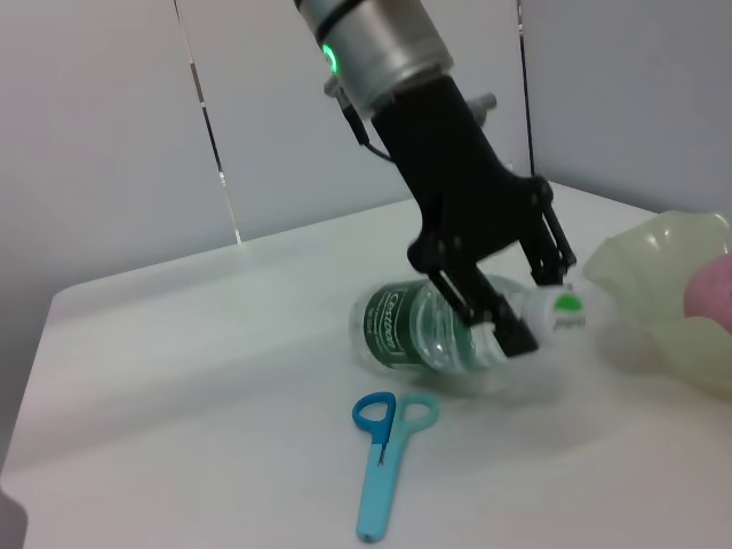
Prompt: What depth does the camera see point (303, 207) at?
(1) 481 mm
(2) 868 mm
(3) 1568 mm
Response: (2)

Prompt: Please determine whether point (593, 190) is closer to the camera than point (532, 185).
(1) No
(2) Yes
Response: (1)

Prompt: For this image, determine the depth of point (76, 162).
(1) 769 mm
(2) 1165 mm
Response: (1)

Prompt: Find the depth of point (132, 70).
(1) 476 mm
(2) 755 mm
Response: (2)

